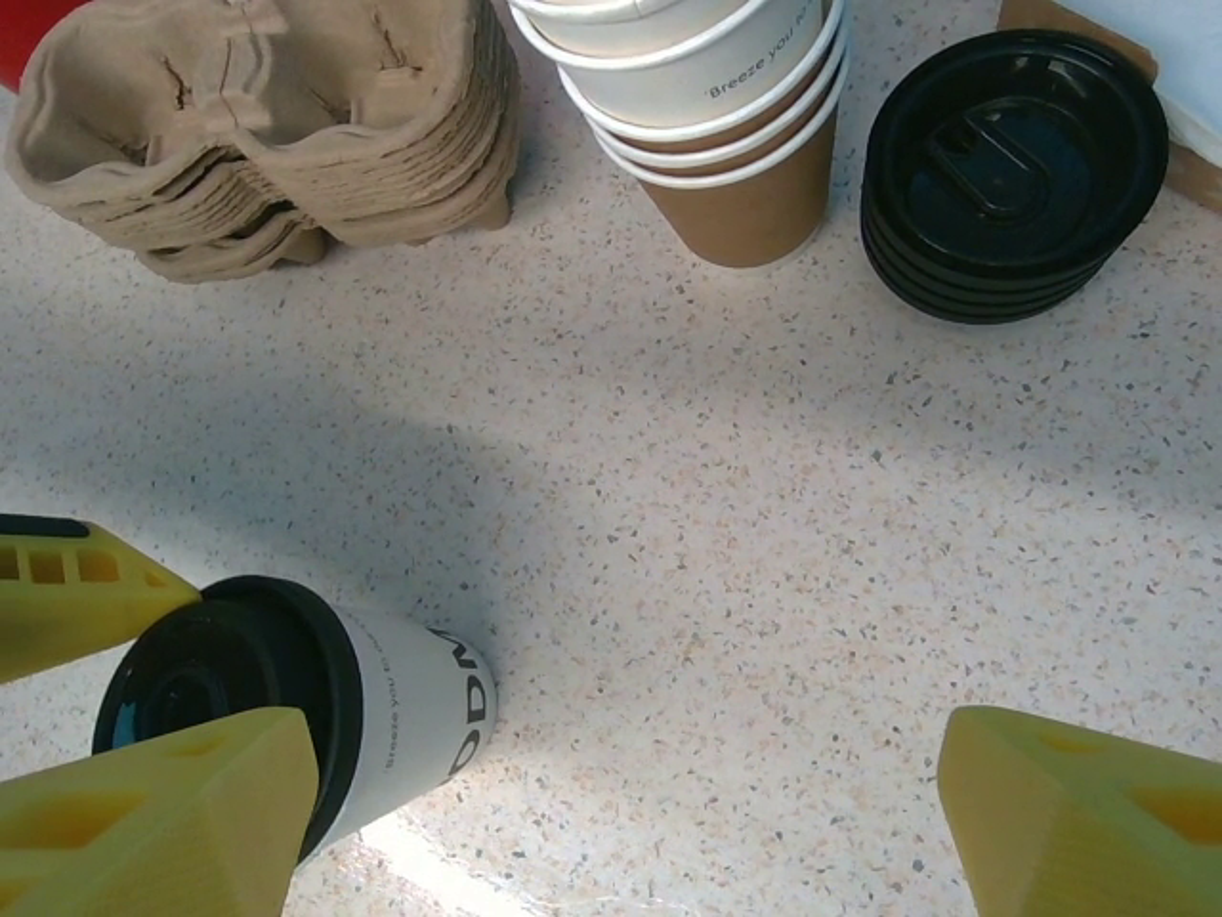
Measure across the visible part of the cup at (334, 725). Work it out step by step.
True size ≈ 11.1 cm
Endpoints: (149, 631), (444, 781)
Size in the image = sqrt((444 - 149)^2 + (781 - 631)^2) = 331 px
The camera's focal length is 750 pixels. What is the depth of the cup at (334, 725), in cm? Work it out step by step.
Distance = focal length * true size / size in the image = 750 * 11.1 / 331 = 25.2 cm
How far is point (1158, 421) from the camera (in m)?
0.260
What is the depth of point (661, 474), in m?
0.314
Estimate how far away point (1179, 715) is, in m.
0.239
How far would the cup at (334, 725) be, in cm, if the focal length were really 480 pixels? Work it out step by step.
Distance = focal length * true size / size in the image = 480 * 11.1 / 331 = 16.1 cm
